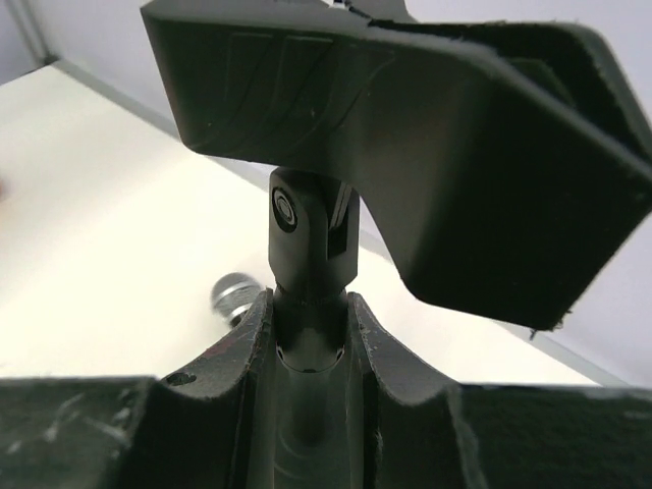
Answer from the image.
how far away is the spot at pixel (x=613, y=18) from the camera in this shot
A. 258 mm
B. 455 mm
A. 258 mm
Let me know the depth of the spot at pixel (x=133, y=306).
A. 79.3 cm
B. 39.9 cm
B. 39.9 cm
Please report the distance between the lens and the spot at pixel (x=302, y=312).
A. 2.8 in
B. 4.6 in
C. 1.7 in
B. 4.6 in
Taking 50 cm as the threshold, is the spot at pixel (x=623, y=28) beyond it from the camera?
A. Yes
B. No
B. No
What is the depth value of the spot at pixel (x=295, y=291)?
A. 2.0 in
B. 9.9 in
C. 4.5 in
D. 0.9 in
C. 4.5 in
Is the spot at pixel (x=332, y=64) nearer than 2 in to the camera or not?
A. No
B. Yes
A. No
